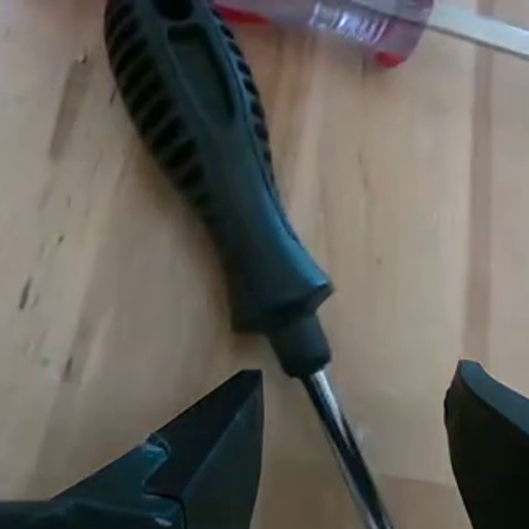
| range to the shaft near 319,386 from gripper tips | 0.007 m. |
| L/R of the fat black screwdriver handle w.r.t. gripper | Left. |
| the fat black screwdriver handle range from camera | 0.106 m. |
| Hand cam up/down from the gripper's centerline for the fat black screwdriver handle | Up. |
